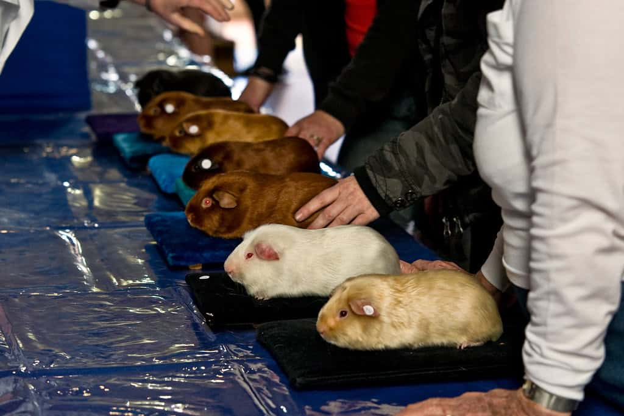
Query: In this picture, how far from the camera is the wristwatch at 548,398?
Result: About 1430 mm.
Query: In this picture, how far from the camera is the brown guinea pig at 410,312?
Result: About 1659 mm.
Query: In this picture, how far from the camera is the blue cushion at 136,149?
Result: About 2594 mm.
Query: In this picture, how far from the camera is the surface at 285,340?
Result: About 1682 mm.
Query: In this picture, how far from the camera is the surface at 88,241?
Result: About 2109 mm.
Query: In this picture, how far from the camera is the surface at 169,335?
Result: About 1741 mm.
